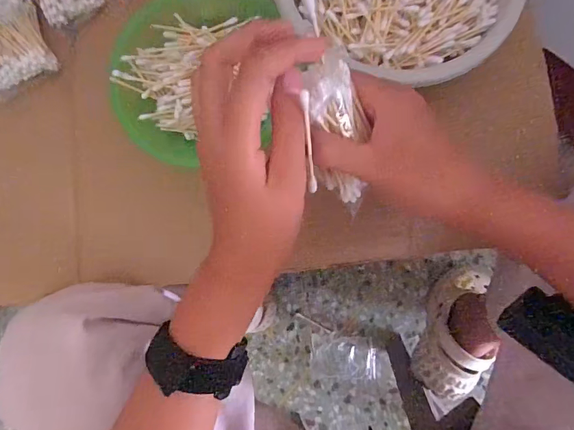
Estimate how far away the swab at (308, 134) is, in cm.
22.9
